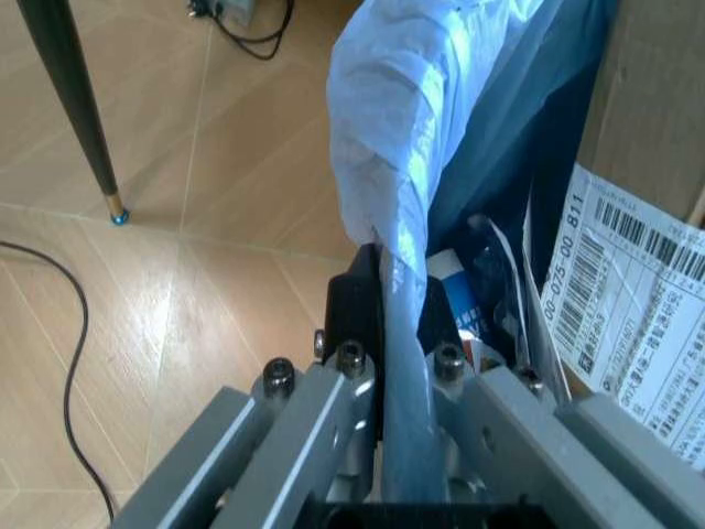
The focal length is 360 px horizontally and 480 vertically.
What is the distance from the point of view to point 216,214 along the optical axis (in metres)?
0.798

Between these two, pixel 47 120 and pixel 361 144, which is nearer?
pixel 361 144

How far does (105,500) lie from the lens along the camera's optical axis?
26.27 inches

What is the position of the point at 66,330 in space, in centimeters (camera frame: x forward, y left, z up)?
(68.2, 55.2, -8.8)

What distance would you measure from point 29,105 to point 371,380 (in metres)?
0.961

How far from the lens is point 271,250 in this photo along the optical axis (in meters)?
0.820

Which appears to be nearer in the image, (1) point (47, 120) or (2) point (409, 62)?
(2) point (409, 62)

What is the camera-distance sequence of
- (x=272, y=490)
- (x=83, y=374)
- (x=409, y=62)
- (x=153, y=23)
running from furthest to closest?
(x=153, y=23) > (x=83, y=374) > (x=409, y=62) > (x=272, y=490)

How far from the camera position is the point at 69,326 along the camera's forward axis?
2.245ft

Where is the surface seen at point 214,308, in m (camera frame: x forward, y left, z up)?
(0.766, 0.297, -0.063)

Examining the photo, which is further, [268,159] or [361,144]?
[268,159]

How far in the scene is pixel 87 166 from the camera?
73.8 centimetres

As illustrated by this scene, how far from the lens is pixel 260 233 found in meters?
0.818

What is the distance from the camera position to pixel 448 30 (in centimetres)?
12.6

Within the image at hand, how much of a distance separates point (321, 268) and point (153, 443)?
43.3 cm

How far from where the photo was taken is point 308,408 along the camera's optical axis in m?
0.079

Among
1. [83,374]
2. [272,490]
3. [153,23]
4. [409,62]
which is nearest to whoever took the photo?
[272,490]

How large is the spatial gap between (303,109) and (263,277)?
1.097ft

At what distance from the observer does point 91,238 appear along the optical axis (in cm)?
71.9

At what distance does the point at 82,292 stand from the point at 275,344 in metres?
0.386

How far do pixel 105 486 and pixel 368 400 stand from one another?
795mm

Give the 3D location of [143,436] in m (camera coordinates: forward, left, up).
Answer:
(0.696, 0.410, -0.245)

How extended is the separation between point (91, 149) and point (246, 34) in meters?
0.469
